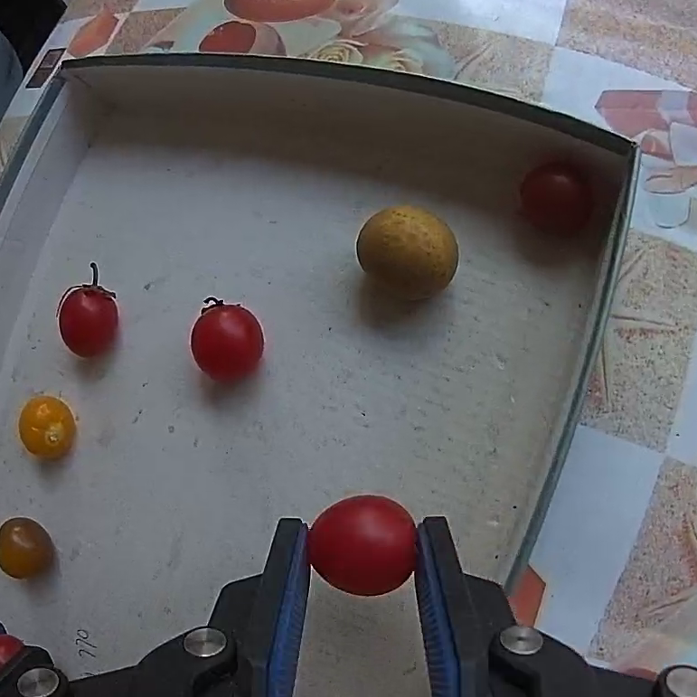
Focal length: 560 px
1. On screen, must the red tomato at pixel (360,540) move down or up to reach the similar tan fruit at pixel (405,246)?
up
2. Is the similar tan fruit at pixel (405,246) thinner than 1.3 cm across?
no
